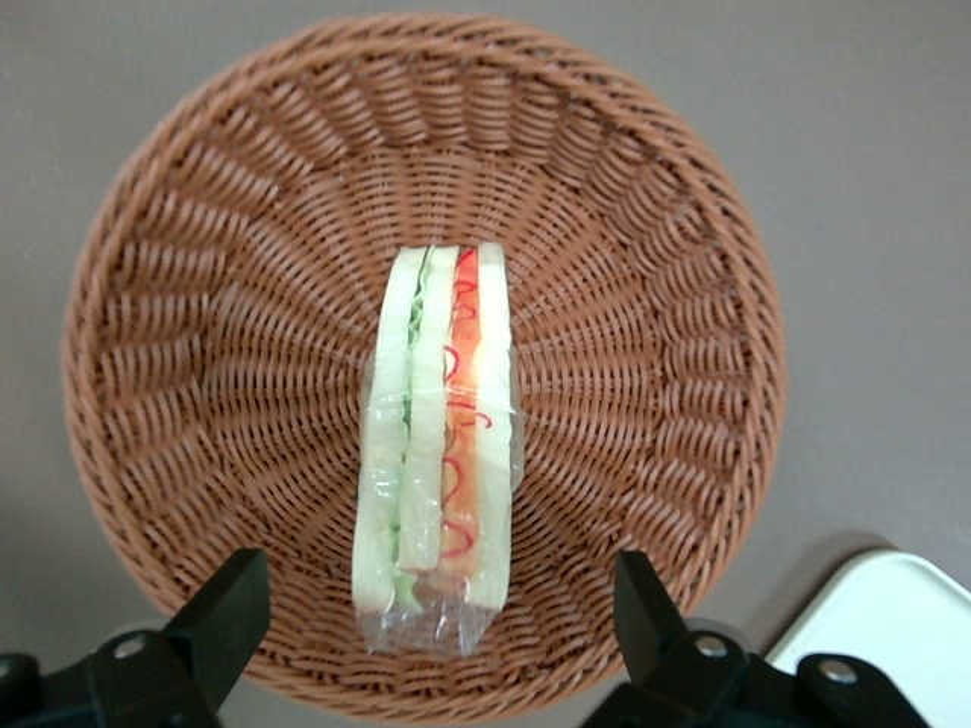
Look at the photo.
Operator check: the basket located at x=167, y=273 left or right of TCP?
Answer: left
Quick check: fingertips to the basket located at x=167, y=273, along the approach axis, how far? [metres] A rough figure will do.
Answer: approximately 0.10m
